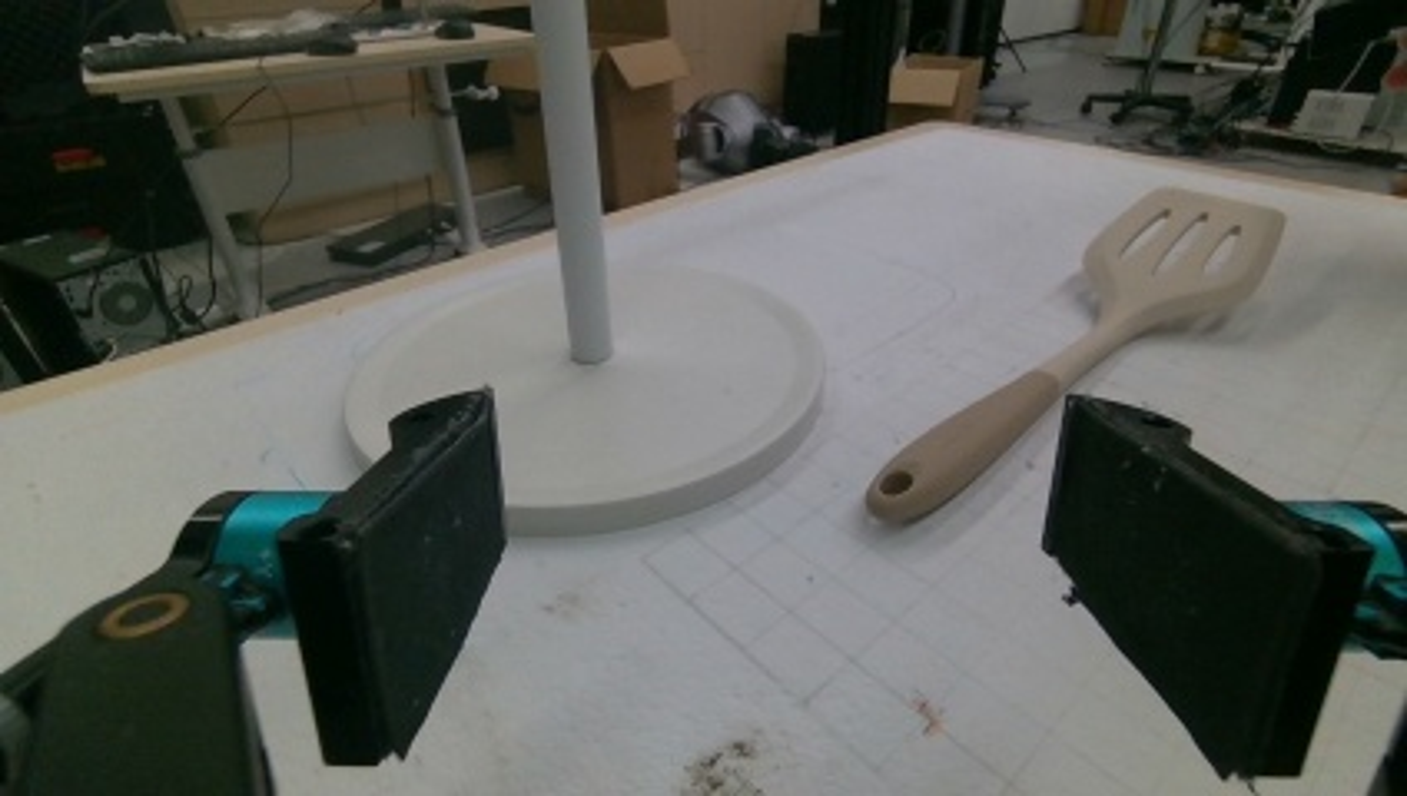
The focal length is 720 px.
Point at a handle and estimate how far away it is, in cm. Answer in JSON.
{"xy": [960, 446], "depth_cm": 25.8}
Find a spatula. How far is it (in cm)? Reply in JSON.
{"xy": [1156, 257], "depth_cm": 36.8}
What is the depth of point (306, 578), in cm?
6.3
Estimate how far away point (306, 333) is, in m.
0.382
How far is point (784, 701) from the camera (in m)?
0.193
